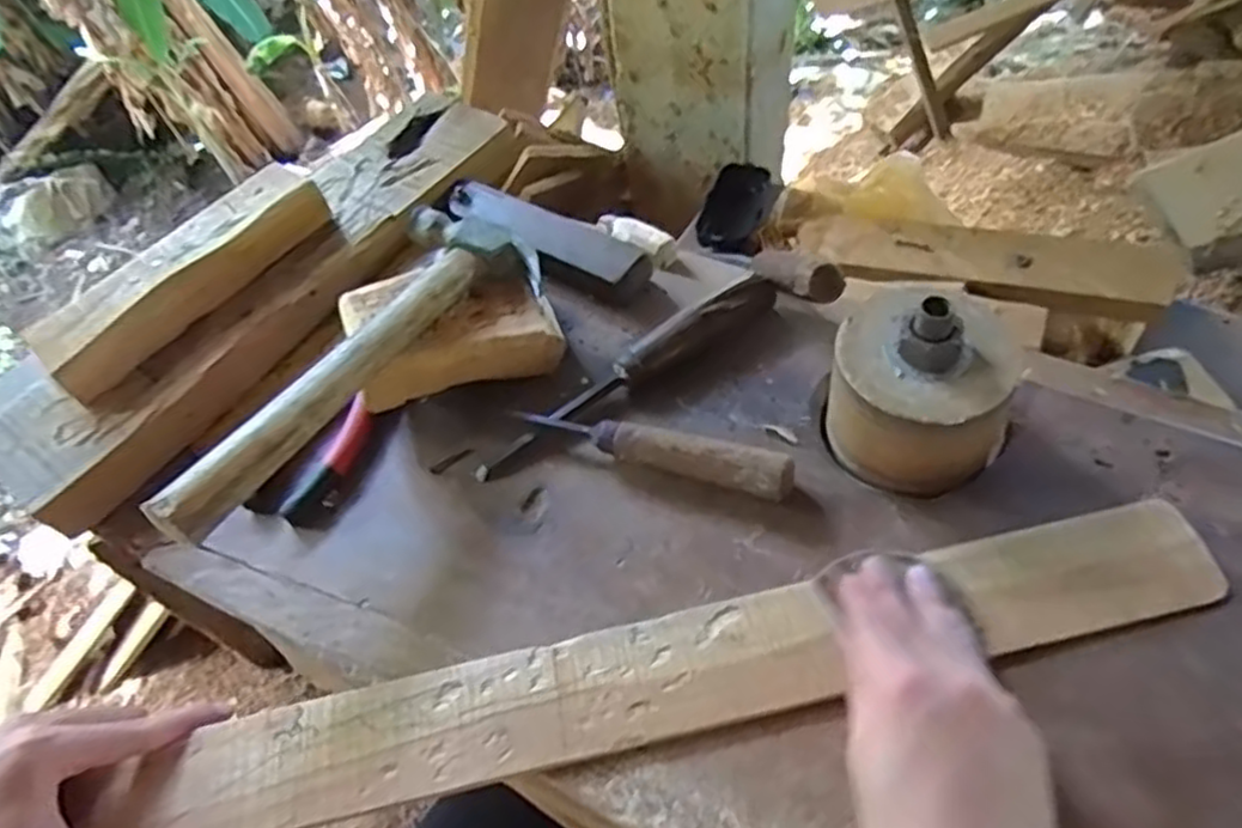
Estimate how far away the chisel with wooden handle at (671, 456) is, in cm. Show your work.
Opposite edges: (512, 413), (794, 483)
Real size ~ 18.1 cm
Apparent size = sqrt((794 - 512)**2 + (483 - 413)**2) = 291 px
Focal length ~ 810 px
Depth = focal length * real size / apparent size = 810 * 18.1 / 291 = 50.4 cm
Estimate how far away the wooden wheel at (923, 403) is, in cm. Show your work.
Opposite edges: (919, 285), (919, 496)
Real size ~ 12.5 cm
Apparent size = 496 - 285 = 211 px
Depth = focal length * real size / apparent size = 810 * 12.5 / 211 = 48.0 cm
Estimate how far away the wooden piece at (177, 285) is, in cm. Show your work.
Opposite edges: (49, 373), (319, 187)
Real size ~ 24.0 cm
Apparent size = sqrt((319 - 49)**2 + (373 - 187)**2) = 328 px
Depth = focal length * real size / apparent size = 810 * 24.0 / 328 = 59.3 cm
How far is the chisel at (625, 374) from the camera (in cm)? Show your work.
Opposite edges: (478, 467), (773, 284)
Real size ~ 23.6 cm
Apparent size = sqrt((773 - 478)**2 + (467 - 284)**2) = 347 px
Depth = focal length * real size / apparent size = 810 * 23.6 / 347 = 55.1 cm
